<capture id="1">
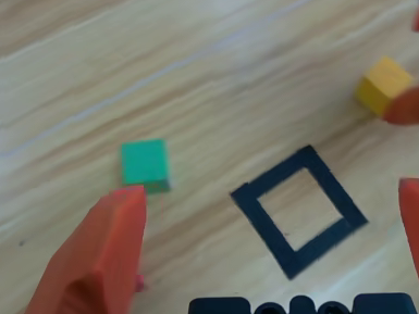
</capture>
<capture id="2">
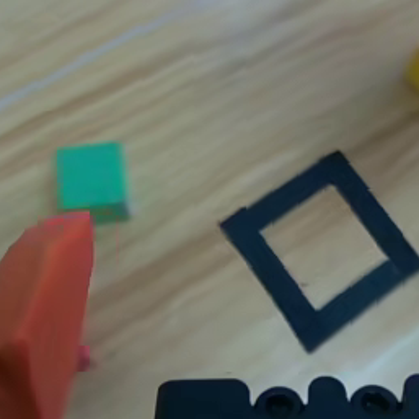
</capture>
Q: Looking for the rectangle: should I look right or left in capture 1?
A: Right.
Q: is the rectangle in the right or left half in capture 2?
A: Right.
